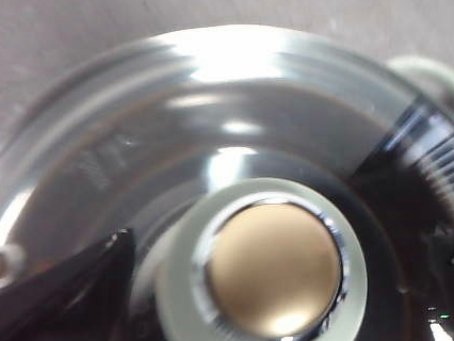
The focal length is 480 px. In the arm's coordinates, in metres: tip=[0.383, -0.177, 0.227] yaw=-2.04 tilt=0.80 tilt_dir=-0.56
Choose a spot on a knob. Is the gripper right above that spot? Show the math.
Knob: at (266, 288)
Going straight down, the gripper lands at: (283, 270)
Error right in the image ≈ -0.004 m
Error up in the image ≈ -0.004 m
Image right, in the arm's axes = (cos(yaw), sin(yaw)) = (cos(-2.04), sin(-2.04)) = (-0.452, -0.892)
Image up, in the arm's axes = (-sin(yaw), cos(yaw)) = (0.892, -0.452)
Move = error right × image right + error up × image up = -0.004 × (-0.452, -0.892) + (-0.004) × (0.892, -0.452) = (-0.002, 0.005) m
New position = tip + move = (0.383, -0.177) + (-0.002, 0.005) = (0.381, -0.172) m
Distance to move = √((-0.002)² + 0.005²) = 0.005 m
Lined up (within 0.02 m)? 0.005 < 0.02, so yes
